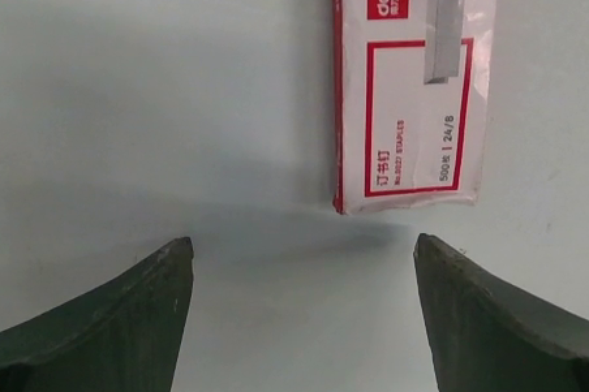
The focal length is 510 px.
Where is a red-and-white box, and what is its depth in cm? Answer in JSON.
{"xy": [415, 16], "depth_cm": 11.6}
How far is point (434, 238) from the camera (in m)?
0.138
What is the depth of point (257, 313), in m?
0.161
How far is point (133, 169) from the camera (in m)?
0.135
